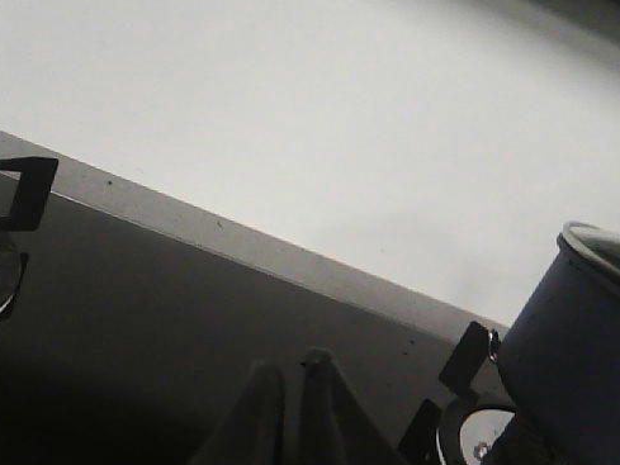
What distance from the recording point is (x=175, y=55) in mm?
522

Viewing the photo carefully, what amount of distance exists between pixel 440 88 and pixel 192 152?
0.225 meters

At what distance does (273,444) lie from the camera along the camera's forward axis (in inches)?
3.24

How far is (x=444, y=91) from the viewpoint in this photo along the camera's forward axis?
1.784ft

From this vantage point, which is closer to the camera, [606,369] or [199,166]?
[606,369]

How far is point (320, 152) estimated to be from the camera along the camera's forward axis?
0.561 metres

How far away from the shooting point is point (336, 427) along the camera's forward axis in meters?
0.087

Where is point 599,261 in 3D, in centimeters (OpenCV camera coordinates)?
(13.8, 1.4, 30.3)

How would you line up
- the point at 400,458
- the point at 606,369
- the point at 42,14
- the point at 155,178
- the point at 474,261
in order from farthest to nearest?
the point at 474,261
the point at 155,178
the point at 42,14
the point at 606,369
the point at 400,458

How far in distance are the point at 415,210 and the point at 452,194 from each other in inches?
1.43

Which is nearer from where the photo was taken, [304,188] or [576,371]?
[576,371]

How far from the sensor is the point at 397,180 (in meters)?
0.573

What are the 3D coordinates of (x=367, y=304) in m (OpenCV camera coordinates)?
(0.049, 0.062, 0.539)

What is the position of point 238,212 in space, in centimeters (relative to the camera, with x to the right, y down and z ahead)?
(-6.6, -1.9, 58.0)

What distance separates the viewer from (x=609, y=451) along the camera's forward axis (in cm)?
28.8

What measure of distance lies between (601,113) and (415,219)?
18.4 centimetres

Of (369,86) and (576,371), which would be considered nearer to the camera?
(576,371)

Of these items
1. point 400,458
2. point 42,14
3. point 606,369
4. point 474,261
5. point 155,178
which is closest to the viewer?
point 400,458

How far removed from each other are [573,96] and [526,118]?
0.139 ft

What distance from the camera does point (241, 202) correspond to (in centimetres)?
57.6

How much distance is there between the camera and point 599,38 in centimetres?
53.4

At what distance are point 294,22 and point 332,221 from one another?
0.181 m

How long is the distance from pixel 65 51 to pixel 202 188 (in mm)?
160
